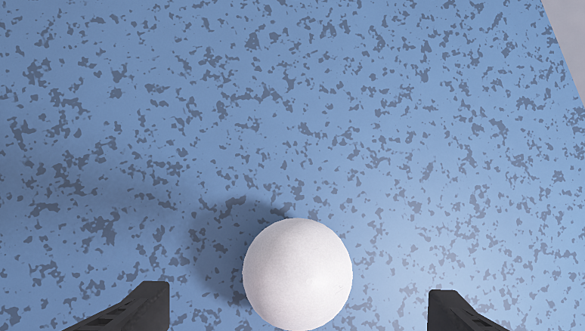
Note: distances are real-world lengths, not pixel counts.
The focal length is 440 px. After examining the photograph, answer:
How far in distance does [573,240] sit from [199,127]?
255mm

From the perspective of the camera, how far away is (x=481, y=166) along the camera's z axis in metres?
0.28

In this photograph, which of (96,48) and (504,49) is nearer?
(96,48)

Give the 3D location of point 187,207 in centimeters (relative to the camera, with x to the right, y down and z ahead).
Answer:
(-5.9, 2.4, 24.7)

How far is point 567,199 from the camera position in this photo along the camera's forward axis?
29.2 cm

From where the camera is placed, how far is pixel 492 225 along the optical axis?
0.919 ft

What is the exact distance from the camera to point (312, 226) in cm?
21.7

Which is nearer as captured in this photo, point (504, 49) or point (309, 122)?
point (309, 122)

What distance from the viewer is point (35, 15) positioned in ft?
0.80

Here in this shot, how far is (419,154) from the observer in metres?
0.28

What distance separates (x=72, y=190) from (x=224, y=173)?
0.270 ft

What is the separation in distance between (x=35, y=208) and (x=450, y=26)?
0.903 ft

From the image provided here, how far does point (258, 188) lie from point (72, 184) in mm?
102

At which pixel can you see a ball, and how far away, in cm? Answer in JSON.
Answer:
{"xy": [297, 274], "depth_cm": 19.9}

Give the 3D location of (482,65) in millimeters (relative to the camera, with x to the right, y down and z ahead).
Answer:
(128, -67, 291)

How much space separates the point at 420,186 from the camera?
274 mm

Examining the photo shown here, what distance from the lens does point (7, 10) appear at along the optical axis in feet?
0.79
